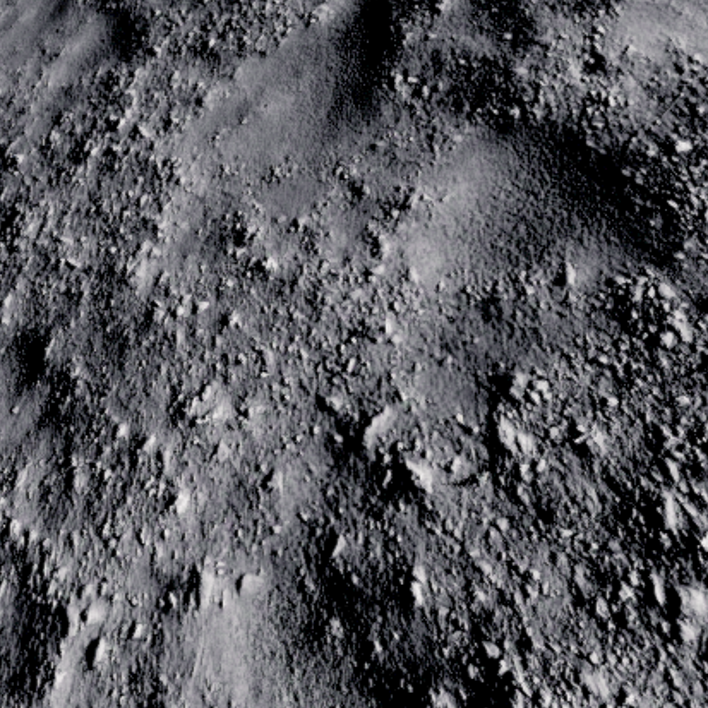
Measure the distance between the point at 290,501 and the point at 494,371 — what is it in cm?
95

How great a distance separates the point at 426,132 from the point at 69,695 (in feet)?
9.85

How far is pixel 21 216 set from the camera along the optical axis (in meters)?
3.74

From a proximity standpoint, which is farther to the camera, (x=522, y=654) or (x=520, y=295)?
(x=520, y=295)

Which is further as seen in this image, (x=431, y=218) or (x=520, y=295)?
(x=431, y=218)

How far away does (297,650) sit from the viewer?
1995mm

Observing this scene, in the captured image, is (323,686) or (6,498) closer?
(323,686)

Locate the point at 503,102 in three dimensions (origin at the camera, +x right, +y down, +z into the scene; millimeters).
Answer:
(718, -1245, 2743)

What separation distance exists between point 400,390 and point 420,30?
222 cm

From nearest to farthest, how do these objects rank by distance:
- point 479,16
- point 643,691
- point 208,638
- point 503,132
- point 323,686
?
point 643,691 < point 323,686 < point 208,638 < point 503,132 < point 479,16

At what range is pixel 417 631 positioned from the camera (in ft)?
6.28

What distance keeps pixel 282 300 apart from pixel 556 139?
57.0 inches

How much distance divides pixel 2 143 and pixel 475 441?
183 inches

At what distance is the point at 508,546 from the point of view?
195cm

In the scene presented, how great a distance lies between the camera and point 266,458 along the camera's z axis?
92.0 inches

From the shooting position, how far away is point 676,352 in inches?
80.5

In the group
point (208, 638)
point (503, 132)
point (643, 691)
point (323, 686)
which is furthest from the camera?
point (503, 132)

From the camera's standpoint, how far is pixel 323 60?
334cm

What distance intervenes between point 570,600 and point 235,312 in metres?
1.82

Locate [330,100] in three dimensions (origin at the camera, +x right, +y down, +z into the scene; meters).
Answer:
(-0.15, -1.50, 3.16)

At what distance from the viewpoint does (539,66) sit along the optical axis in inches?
109

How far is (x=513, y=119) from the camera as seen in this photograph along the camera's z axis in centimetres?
268

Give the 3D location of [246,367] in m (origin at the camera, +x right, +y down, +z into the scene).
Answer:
(-0.52, 0.06, 2.56)
